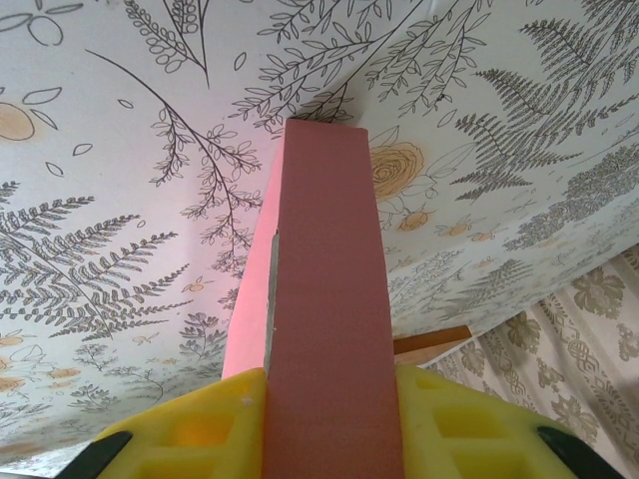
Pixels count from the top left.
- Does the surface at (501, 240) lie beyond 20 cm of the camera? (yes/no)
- yes
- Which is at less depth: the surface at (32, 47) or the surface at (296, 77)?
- the surface at (32, 47)
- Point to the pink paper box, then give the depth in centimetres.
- (324, 299), 8.9 cm
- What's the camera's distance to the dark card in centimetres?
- can't see any dark card
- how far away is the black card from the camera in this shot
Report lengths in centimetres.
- no black card in view
